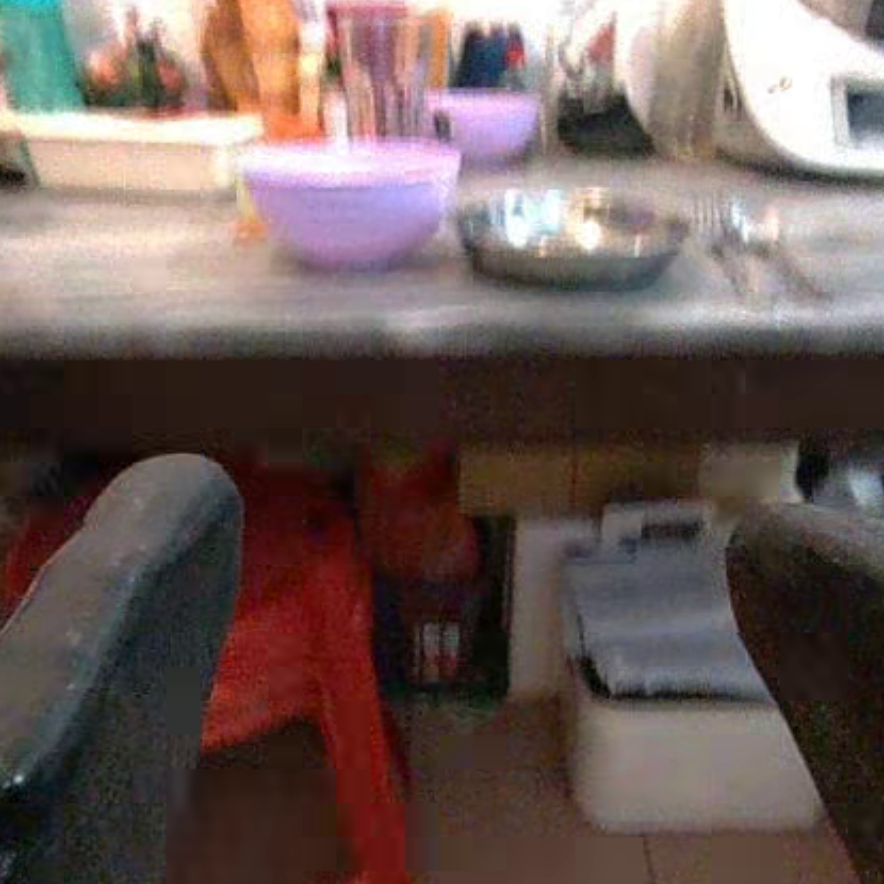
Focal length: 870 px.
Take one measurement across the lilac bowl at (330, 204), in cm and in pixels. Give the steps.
True size: about 12.7 cm
Opposite edges: (254, 204), (448, 204)
Size in pixels = 448 - 254 = 194 px
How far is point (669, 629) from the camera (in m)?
0.952
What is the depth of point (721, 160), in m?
0.975
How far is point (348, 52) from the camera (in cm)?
73.4
